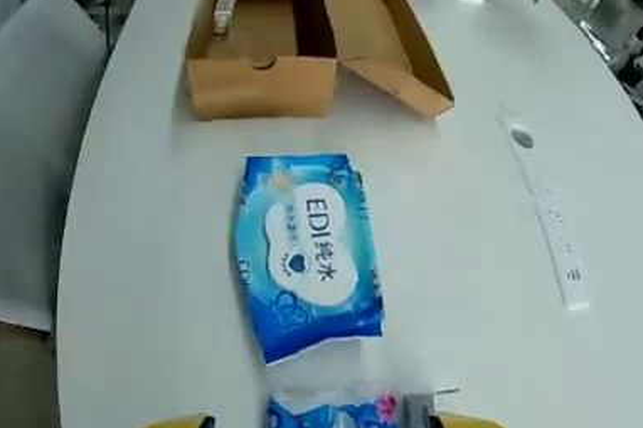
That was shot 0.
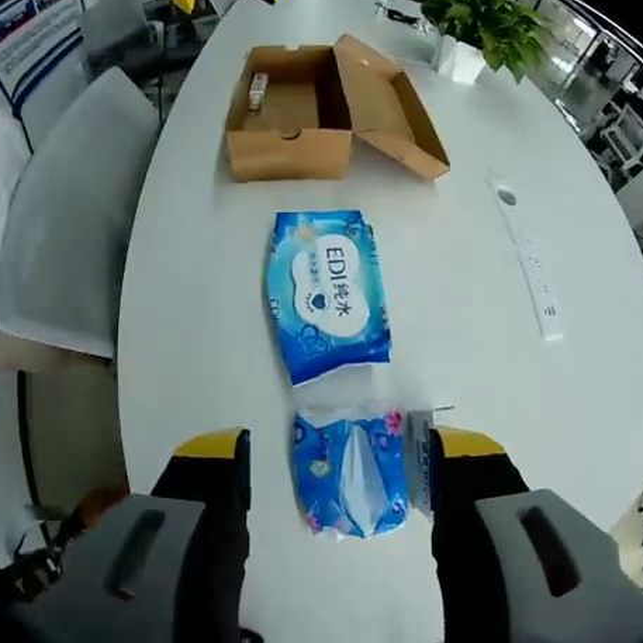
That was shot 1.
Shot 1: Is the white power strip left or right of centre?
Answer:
right
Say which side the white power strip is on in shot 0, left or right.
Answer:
right
